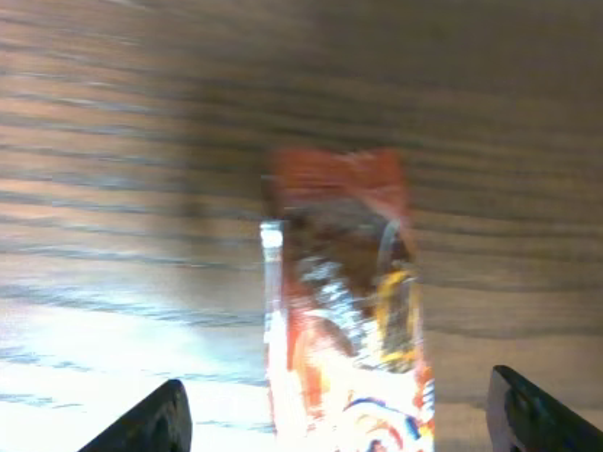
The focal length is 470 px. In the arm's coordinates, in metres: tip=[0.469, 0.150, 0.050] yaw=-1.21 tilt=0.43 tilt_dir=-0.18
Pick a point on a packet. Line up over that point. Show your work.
Packet: at (348, 368)
Going straight down, the gripper lands at: (296, 362)
Error right in the image ≈ 0.014 m
Error up in the image ≈ -0.002 m
Image right, in the arm's axes = (cos(yaw), sin(yaw)) = (cos(-1.21), sin(-1.21)) = (0.353, -0.936)
Image up, in the arm's axes = (-sin(yaw), cos(yaw)) = (0.936, 0.353)
Move = error right × image right + error up × image up = 0.014 × (0.353, -0.936) + (-0.002) × (0.936, 0.353) = (0.003, -0.014) m
Goal = tip + move = (0.469, 0.150) + (0.003, -0.014) = (0.472, 0.136) m
Distance to move = √(0.003² + (-0.014)²) = 0.014 m
Lined up to begin with (within 0.02 m)? 0.014 < 0.02, so yes
